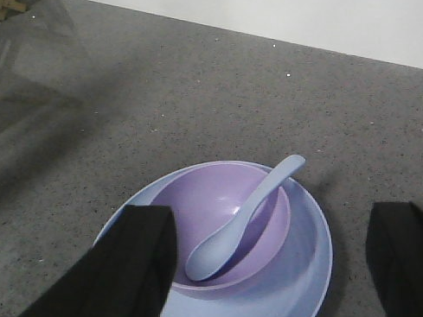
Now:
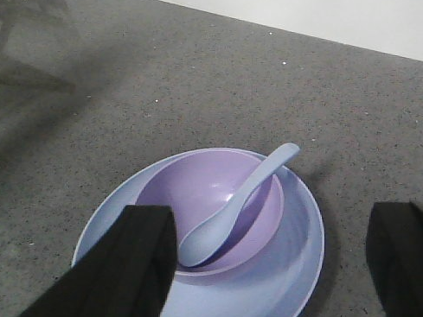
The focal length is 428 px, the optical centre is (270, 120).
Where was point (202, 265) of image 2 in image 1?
[210, 279]
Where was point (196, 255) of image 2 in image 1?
[204, 269]
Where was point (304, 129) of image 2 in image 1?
[310, 141]
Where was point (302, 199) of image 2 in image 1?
[309, 210]
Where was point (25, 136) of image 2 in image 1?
[34, 153]
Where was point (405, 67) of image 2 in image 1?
[409, 76]
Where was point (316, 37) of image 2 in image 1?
[319, 48]
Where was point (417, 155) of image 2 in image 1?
out of view
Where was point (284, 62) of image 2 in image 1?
[288, 74]
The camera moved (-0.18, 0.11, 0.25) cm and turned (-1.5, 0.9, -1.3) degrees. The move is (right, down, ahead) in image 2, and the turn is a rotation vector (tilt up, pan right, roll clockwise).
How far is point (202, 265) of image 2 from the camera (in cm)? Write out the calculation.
Same point in image 1: (210, 279)
Lens distortion: small
With the camera's turn undone = (210, 279) rotated by (1.5, -0.9, 1.3) degrees = (200, 265)
Parallax in x = 200 − 202 = -2 px, too small to triangulate
Depth by eye ≈ 38.9 cm
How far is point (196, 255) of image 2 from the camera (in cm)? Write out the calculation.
Same point in image 1: (204, 269)
Lens distortion: small
With the camera's turn undone = (204, 269) rotated by (1.5, -0.9, 1.3) degrees = (194, 255)
Parallax in x = 194 − 196 = -2 px, too small to triangulate
Depth by eye ≈ 39.6 cm
